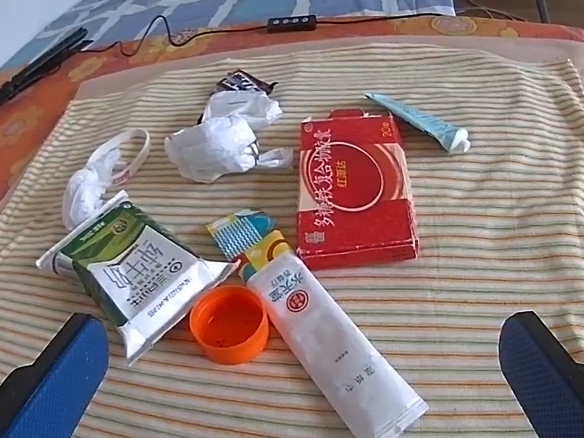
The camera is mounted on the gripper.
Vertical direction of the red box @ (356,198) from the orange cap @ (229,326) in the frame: up
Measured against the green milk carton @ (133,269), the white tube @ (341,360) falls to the right in the image.
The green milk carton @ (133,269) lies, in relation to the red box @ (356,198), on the left side of it in the image.
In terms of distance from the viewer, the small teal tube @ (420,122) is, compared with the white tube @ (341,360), farther.
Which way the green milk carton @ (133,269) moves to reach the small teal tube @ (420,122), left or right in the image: right.
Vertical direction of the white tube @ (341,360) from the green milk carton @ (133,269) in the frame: down
